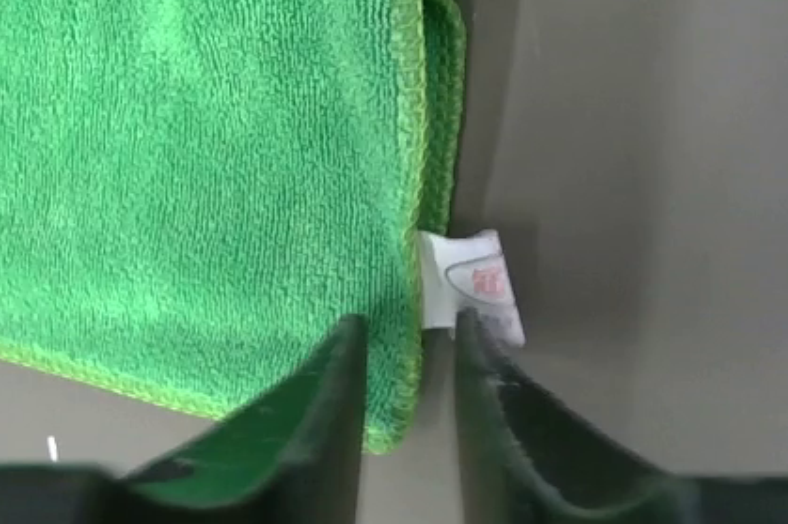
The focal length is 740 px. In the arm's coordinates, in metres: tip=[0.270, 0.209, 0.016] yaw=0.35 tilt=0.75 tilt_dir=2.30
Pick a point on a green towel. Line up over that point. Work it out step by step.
Green towel: at (147, 40)
Spot straight below the gripper: (410, 329)
Gap right in the picture ≈ -0.057 m
Gap up in the picture ≈ 0.057 m
Picture right, in the arm's axes = (cos(yaw), sin(yaw)) = (cos(0.35), sin(0.35)) = (0.939, 0.343)
Picture up, in the arm's axes = (-sin(yaw), cos(yaw)) = (-0.343, 0.939)
Move = gap right · picture right + gap up · picture up = -0.057 · (0.939, 0.343) + 0.057 · (-0.343, 0.939) = (-0.073, 0.034) m
Target = tip + move = (0.270, 0.209) + (-0.073, 0.034) = (0.197, 0.243) m
Length of the move = √((-0.073)² + 0.034²) = 0.081 m
Lined up before moving (within 0.02 m)? 0.081 ≥ 0.02, so no
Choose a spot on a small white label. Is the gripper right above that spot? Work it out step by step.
Small white label: at (463, 271)
Spot straight below the gripper: (410, 329)
Gap right in the picture ≈ 0.011 m
Gap up in the picture ≈ 0.013 m
Picture right, in the arm's axes = (cos(yaw), sin(yaw)) = (cos(0.35), sin(0.35)) = (0.939, 0.343)
Picture up, in the arm's axes = (-sin(yaw), cos(yaw)) = (-0.343, 0.939)
Move = gap right · picture right + gap up · picture up = 0.011 · (0.939, 0.343) + 0.013 · (-0.343, 0.939) = (0.006, 0.016) m
Target = tip + move = (0.270, 0.209) + (0.006, 0.016) = (0.276, 0.225) m
Length of the move = √(0.006² + 0.016²) = 0.017 m
Lined up (within 0.02 m)? 0.017 < 0.02, so yes
